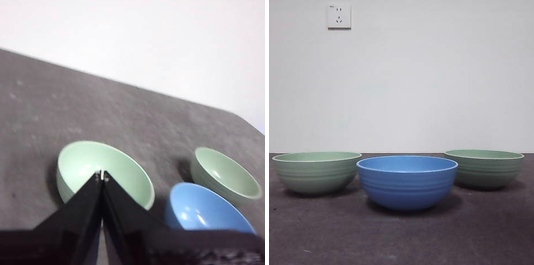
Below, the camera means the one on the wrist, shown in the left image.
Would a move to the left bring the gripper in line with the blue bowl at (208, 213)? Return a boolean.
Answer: false
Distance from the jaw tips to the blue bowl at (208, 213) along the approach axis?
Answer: 226 mm
